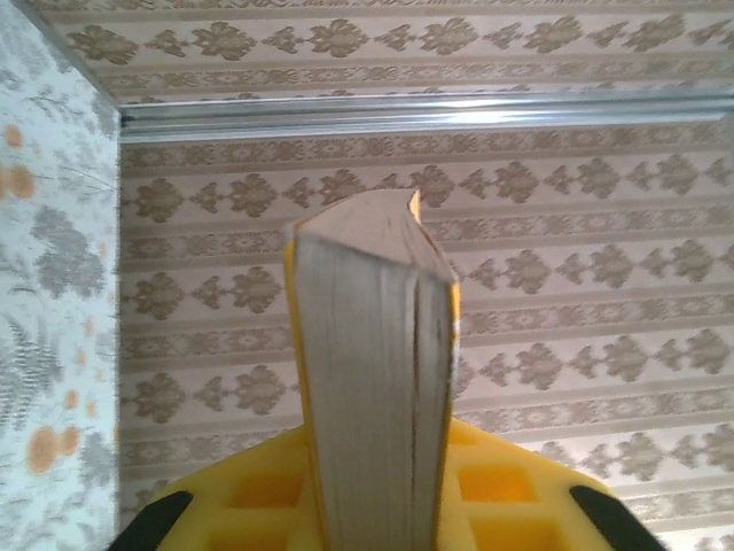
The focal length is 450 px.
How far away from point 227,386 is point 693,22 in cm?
76.1

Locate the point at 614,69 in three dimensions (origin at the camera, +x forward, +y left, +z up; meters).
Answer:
(0.636, -0.350, 0.297)

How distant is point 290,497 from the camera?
71mm

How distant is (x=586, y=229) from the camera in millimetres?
693

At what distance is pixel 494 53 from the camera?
58.3cm

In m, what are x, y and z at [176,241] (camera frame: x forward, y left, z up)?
(0.644, 0.282, 0.050)

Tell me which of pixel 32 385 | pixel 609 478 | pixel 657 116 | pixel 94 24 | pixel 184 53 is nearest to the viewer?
pixel 32 385

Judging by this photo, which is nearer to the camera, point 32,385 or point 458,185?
point 32,385

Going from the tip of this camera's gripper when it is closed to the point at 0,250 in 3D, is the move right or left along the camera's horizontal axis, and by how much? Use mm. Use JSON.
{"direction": "left", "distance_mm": 305}

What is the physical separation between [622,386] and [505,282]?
232mm

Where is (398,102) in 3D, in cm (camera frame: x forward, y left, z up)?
(67.1, -4.1, 26.1)

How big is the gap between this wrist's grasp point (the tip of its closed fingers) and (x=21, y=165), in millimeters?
451

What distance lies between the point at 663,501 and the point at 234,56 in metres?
0.846

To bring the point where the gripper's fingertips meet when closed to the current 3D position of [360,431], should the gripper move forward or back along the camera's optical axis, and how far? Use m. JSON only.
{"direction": "back", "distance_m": 0.039}

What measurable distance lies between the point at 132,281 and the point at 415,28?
505 millimetres

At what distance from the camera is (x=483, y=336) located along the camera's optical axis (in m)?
0.657

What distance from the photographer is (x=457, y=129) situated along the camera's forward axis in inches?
27.67

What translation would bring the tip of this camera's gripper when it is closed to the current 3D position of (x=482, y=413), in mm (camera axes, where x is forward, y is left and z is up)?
(546, -158, -163)

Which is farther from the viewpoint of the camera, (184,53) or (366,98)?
(366,98)

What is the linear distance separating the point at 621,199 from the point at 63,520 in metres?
0.825

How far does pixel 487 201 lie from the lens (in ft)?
2.257

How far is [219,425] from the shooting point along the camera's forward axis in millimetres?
610

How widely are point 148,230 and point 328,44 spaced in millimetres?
361

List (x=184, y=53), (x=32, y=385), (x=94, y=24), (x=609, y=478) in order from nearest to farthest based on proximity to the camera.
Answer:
(x=32, y=385) < (x=94, y=24) < (x=184, y=53) < (x=609, y=478)

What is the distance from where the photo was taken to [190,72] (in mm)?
574

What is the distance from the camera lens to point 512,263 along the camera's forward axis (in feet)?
2.218

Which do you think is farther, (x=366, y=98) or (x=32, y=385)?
(x=366, y=98)
